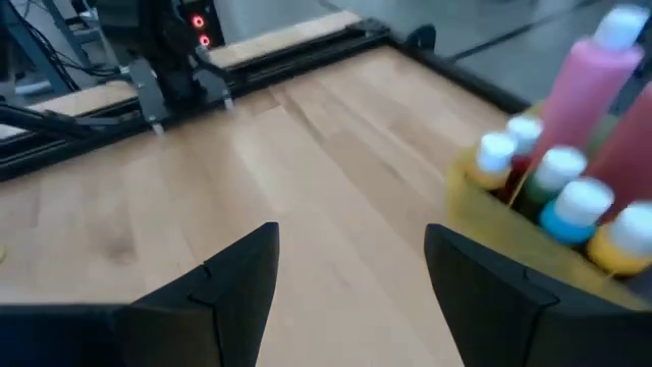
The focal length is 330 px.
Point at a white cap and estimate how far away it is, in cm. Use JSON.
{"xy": [585, 200], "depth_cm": 22.2}
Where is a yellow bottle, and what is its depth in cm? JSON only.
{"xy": [618, 250], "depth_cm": 21.8}
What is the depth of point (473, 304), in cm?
7.8
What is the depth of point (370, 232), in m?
0.335
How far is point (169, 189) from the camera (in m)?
0.397
